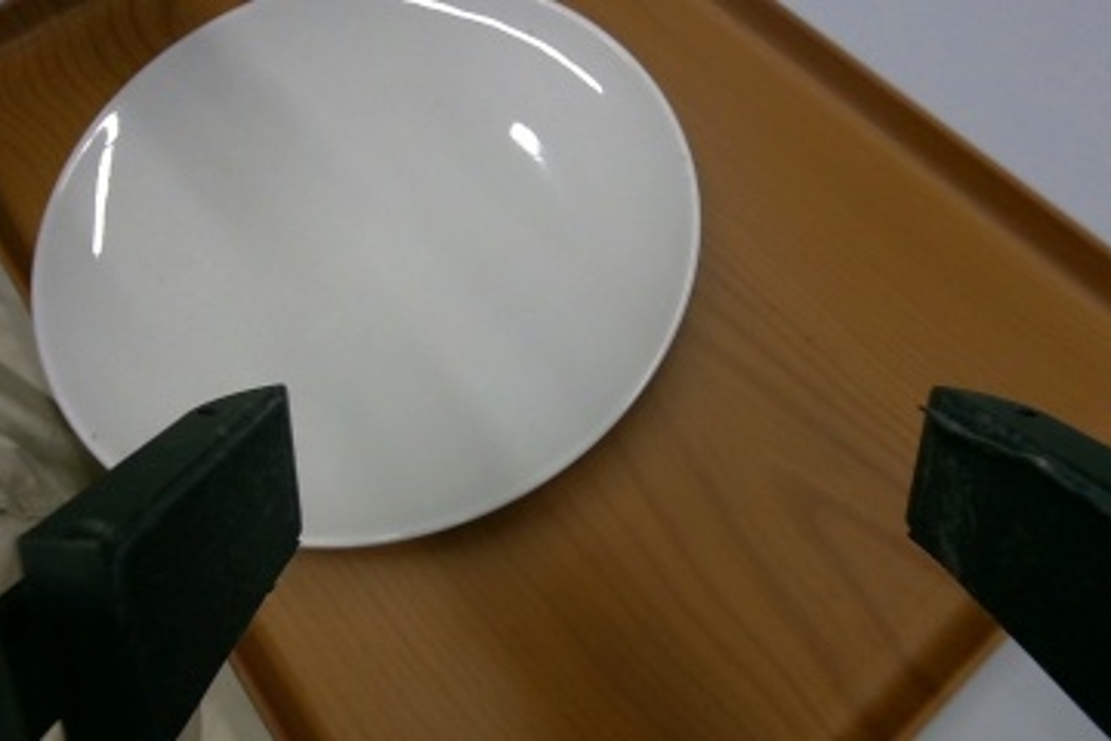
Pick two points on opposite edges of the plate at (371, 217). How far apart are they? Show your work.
Actual size ≈ 20.0 cm
Opposite edges: (35, 273), (692, 273)
Apparent size = 692 − 35 = 657 px
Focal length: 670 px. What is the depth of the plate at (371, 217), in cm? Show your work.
Distance = focal length × actual size / apparent size = 670 × 20.0 / 657 = 20.4 cm
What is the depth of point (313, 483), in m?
0.190
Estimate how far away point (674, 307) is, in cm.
19.3
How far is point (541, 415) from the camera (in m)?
0.194
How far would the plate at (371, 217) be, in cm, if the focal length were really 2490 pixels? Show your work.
Distance = focal length × actual size / apparent size = 2490 × 20.0 / 657 = 75.8 cm
